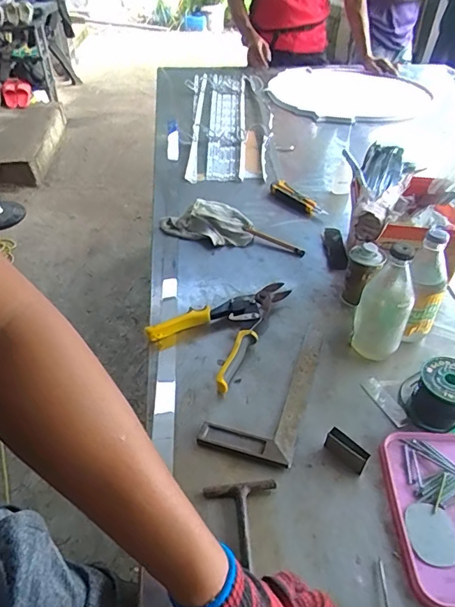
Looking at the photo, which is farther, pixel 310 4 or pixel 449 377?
pixel 310 4

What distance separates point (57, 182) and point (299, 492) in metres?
2.63

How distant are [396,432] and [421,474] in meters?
0.06

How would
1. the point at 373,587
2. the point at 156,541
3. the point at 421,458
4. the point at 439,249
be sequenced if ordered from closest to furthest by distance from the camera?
the point at 156,541, the point at 373,587, the point at 421,458, the point at 439,249

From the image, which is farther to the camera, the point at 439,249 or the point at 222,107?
the point at 222,107

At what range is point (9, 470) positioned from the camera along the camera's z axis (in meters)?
1.32

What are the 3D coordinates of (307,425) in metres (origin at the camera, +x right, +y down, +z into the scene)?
(0.099, 0.151, 0.564)

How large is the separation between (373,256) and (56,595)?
583 millimetres

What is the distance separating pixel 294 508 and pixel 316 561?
0.05 meters

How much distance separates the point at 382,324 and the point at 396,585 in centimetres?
30.9

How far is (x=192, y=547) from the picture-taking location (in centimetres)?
31.1

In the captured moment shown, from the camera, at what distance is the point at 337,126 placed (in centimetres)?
139.2

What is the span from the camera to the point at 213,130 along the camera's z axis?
1323 millimetres

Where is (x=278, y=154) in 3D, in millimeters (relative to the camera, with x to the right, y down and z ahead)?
(138, -408, 1246)

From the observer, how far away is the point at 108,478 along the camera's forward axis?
0.30 m

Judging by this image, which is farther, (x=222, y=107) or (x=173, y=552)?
(x=222, y=107)

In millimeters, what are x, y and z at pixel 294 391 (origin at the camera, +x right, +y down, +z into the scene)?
(90, 118, 610)

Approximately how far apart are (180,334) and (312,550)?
347 mm

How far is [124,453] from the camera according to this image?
31.1cm

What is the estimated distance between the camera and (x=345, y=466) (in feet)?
1.74

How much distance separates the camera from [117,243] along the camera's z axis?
2255mm

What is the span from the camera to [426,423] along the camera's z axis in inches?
22.43

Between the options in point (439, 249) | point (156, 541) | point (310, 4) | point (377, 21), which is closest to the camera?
point (156, 541)
